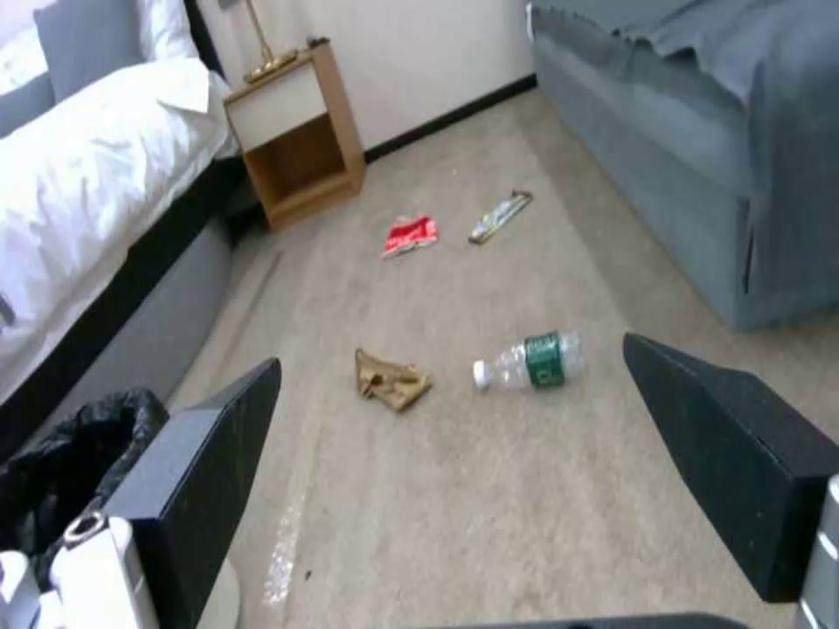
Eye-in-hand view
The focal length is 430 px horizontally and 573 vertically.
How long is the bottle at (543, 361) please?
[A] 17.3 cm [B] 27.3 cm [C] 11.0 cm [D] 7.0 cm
[A]
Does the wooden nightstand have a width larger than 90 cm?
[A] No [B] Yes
[A]
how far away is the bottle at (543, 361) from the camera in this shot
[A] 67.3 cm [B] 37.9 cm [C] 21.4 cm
[A]
